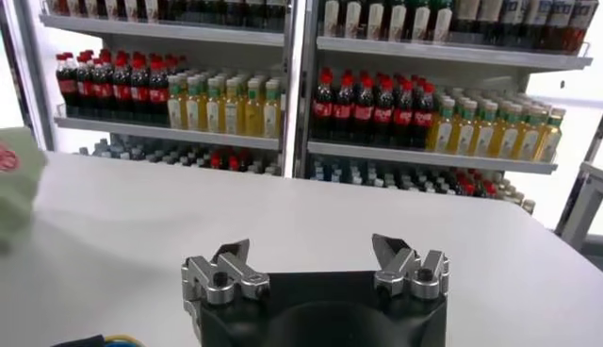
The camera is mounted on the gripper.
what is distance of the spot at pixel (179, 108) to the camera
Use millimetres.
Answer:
Estimated at 1152 millimetres.
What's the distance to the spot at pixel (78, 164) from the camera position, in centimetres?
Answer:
Looks like 61.3 centimetres.
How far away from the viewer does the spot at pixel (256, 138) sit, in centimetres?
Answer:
About 114.2 centimetres.
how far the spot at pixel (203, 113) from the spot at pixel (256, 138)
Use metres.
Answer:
Somewhere around 0.221 metres.
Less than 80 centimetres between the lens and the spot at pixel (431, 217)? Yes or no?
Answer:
yes
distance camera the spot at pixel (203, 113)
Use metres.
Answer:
1.160 metres or so.
